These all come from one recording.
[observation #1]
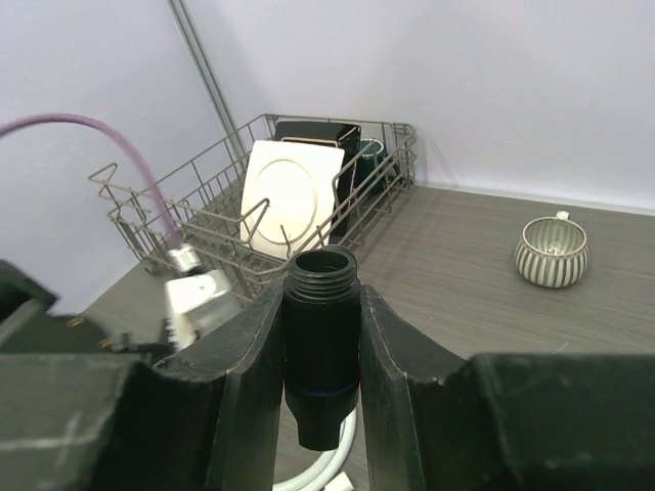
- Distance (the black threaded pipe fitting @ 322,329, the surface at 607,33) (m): 0.69
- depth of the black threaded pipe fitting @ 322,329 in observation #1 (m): 0.12
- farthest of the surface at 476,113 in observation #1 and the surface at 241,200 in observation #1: surface at 241,200 in observation #1
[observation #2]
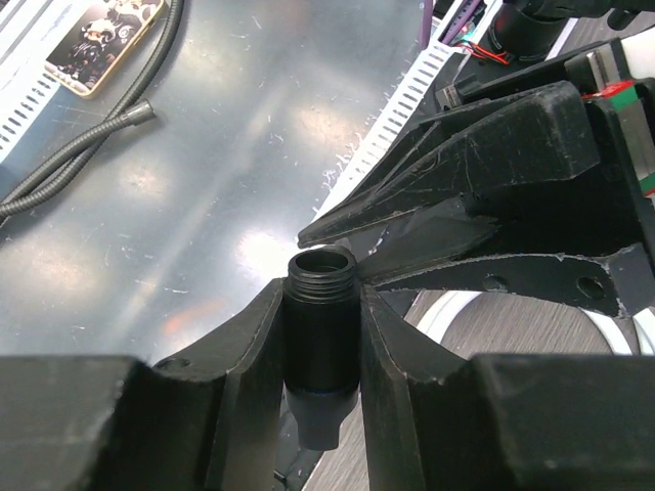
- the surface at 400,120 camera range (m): 0.42
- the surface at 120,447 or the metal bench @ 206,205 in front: surface at 120,447
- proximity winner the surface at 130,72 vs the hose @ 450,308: hose @ 450,308
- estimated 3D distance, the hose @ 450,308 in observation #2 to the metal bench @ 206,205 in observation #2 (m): 0.27
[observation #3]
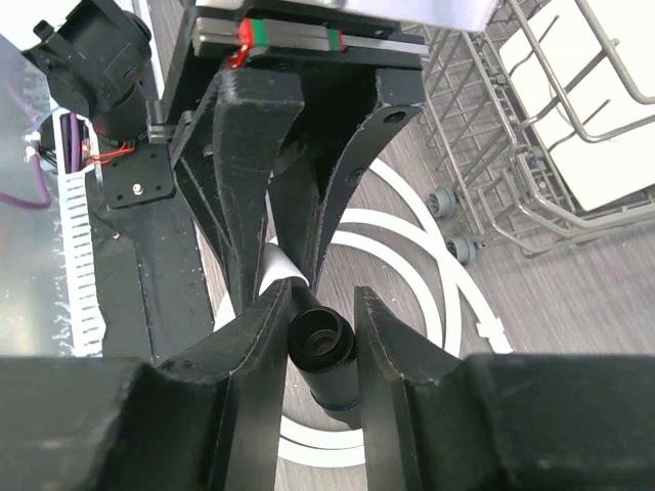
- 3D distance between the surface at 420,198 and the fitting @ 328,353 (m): 0.33
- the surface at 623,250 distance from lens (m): 0.42
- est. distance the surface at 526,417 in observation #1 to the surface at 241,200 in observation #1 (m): 1.03
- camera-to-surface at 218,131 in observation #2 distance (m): 0.43
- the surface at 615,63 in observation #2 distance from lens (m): 0.10
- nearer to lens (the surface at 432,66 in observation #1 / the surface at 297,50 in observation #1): surface at 432,66 in observation #1
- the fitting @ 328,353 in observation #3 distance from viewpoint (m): 0.13
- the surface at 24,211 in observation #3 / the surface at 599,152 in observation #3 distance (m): 0.57
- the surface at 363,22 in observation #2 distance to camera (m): 0.45
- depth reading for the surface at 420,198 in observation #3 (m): 0.43
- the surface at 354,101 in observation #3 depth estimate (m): 0.13
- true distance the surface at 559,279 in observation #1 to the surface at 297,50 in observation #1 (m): 0.69
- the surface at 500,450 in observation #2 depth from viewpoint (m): 0.03
